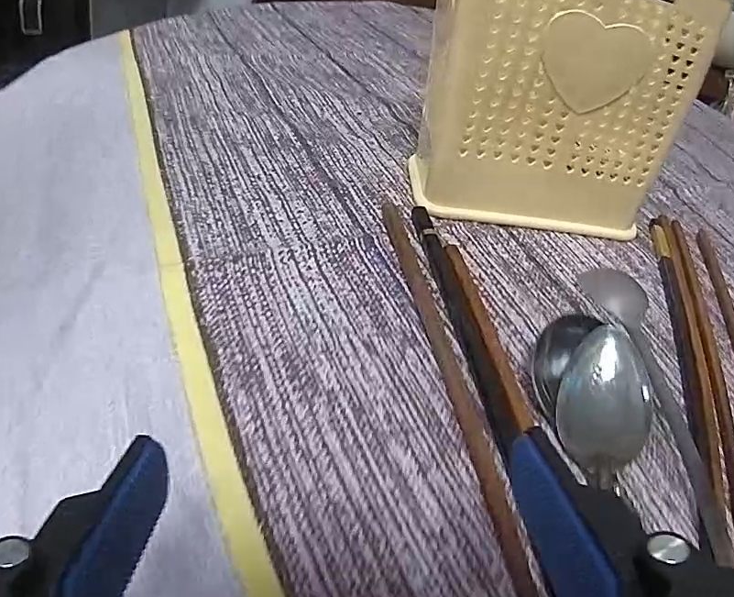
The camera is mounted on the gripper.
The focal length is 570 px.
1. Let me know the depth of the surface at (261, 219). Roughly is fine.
10 in, roughly.
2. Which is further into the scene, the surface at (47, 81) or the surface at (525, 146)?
The surface at (47, 81).
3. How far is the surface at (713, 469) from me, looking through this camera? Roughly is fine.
Roughly 7 in.
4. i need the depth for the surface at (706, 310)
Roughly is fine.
Close to 10 in.
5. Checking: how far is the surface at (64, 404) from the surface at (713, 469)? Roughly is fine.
It's about 9 in.
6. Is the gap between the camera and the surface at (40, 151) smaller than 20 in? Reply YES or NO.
YES.
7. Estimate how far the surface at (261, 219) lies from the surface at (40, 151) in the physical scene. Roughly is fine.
approx 6 in
